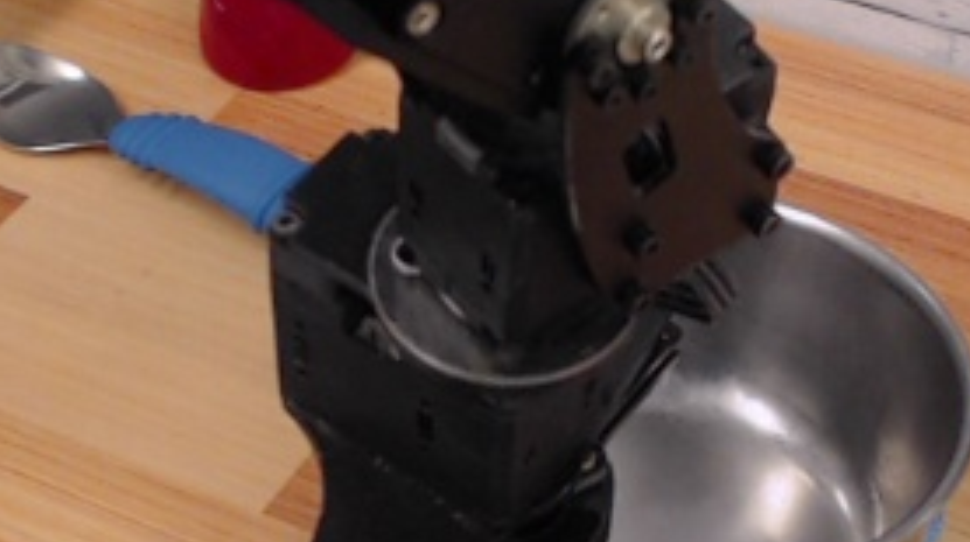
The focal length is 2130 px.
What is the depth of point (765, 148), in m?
0.292
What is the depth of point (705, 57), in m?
0.265
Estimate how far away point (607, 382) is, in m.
0.354
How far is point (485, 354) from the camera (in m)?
0.300
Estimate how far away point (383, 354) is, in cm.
32.1
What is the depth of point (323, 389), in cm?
34.0
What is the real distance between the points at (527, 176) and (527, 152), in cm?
0.4
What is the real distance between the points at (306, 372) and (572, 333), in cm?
5.7
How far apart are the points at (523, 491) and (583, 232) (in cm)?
7.2
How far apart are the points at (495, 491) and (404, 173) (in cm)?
5.8
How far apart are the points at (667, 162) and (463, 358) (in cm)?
4.3
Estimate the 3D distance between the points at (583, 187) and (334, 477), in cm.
9.4
